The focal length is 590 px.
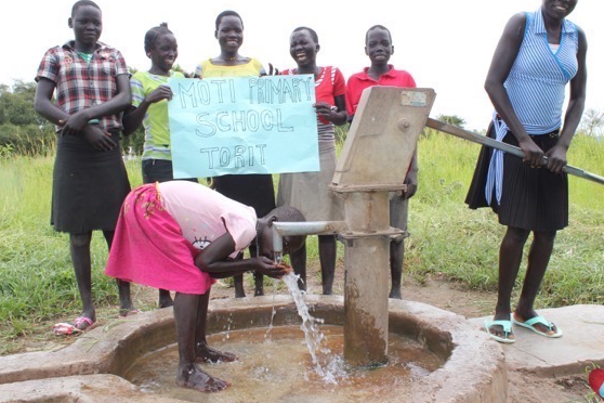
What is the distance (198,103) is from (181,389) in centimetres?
161

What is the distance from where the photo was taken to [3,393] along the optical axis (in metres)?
2.15

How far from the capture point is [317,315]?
10.1ft

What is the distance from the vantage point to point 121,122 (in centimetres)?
329

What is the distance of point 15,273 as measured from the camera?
412 cm

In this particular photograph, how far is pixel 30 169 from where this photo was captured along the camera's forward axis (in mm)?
7637

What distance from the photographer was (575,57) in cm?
268

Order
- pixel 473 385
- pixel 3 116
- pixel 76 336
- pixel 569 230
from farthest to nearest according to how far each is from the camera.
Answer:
pixel 3 116 → pixel 569 230 → pixel 76 336 → pixel 473 385

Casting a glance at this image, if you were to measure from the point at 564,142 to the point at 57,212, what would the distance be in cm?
253

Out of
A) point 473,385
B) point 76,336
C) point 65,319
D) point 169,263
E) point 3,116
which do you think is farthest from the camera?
point 3,116

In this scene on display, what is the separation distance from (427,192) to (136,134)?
8483mm

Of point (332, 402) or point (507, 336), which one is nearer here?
point (332, 402)

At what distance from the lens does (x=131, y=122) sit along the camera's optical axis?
10.8 feet

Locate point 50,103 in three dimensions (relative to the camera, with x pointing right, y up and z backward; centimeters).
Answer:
(-129, 50, -307)

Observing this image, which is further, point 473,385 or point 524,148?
point 524,148

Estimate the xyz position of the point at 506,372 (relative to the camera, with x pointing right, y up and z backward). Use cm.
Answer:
(78, -65, -225)

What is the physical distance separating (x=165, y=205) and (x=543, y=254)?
1.76m

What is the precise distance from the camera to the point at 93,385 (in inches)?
82.8

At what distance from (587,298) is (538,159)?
5.28 feet

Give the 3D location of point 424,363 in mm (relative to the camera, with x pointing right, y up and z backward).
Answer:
(542, -713, -2605)

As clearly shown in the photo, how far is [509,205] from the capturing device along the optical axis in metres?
2.70

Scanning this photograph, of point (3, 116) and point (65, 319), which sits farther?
point (3, 116)

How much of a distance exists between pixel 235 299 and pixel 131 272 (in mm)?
726
